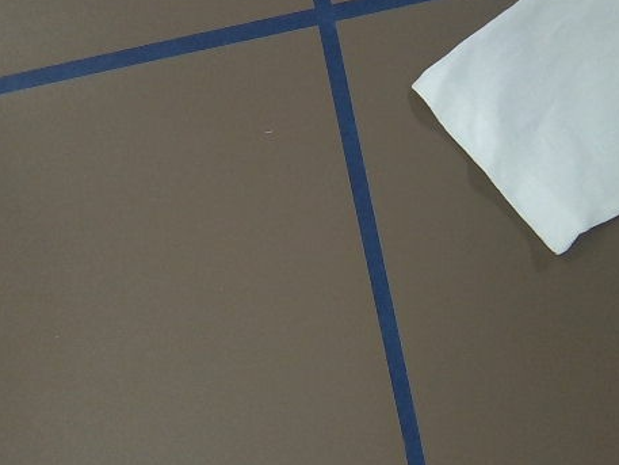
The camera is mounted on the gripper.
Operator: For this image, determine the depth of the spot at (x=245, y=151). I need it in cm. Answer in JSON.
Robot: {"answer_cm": 36.9}
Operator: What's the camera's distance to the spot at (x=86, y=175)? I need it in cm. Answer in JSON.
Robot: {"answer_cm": 37.5}
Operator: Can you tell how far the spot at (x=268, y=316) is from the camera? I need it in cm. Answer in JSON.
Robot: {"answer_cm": 37.1}
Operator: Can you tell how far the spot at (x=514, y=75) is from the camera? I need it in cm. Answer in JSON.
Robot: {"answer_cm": 35.5}
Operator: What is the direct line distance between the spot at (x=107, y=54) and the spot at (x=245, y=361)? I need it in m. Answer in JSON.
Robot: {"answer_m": 0.198}
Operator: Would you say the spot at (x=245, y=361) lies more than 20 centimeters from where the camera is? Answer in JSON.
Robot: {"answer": true}
